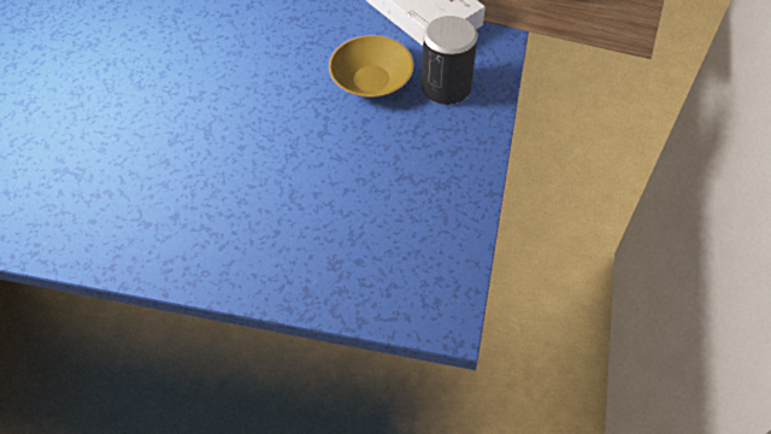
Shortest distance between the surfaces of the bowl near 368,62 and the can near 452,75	1.3 cm
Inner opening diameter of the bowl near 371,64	11.8 cm
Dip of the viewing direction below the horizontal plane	56 deg
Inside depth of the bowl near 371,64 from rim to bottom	2.9 cm
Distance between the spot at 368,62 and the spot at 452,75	15.8 cm
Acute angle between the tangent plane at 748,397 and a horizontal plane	90 deg
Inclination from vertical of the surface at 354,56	51 deg
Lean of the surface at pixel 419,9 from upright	90 deg
